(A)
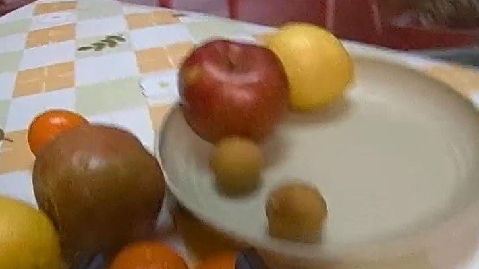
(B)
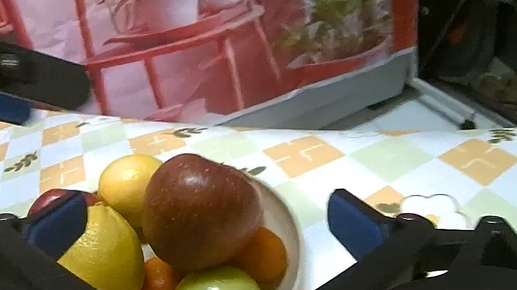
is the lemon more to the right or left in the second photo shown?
left
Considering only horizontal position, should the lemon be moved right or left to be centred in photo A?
left
